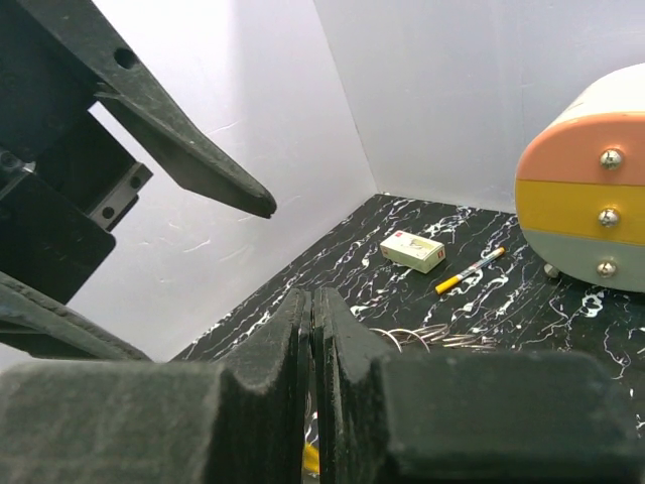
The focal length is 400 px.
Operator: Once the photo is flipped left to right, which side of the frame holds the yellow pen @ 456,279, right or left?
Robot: left
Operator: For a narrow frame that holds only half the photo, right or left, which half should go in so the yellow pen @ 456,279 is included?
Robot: right
